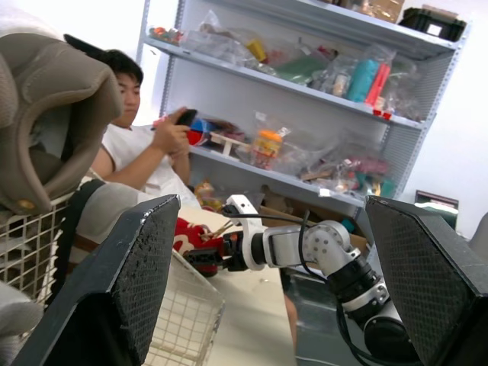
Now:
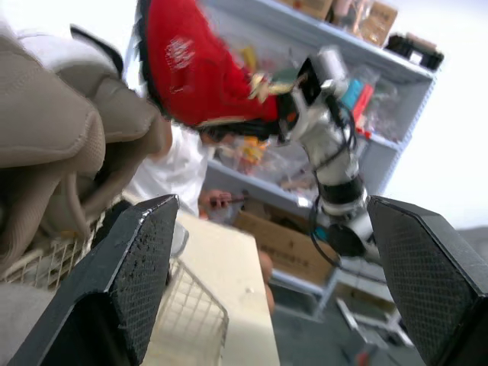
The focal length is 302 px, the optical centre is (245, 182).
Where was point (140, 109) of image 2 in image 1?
[91, 71]
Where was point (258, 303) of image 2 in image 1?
[273, 292]
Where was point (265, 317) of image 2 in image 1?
[280, 307]
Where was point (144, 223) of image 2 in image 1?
on the gripper
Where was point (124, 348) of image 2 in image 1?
on the gripper
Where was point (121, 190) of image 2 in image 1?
[90, 166]
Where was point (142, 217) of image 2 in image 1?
on the gripper
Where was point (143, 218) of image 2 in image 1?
on the gripper
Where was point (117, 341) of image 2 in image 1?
on the gripper
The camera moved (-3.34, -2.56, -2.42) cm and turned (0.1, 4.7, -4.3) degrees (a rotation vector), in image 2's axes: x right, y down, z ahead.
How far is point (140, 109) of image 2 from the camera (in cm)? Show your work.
Same point in image 1: (91, 71)
Lens distortion: small
With the camera's turn undone = (91, 71) rotated by (-0.1, -4.7, 4.3) degrees = (68, 54)
Parallax in x = 68 - 140 = -72 px
Pixels from centre = 68 - 245 = -177 px
Depth = (focal length × move right - pixels from centre × move ahead) / parallax = (302 × (-3.34) - (-177) × (-2.42)) / (-72) = (-1008.68 - 428.34) / (-72) = -1437.02 / (-72) = 20.0 cm
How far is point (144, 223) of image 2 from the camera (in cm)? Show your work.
Same point in image 1: it moves with the camera, so can't triangulate
Depth ≈ 7.5 cm
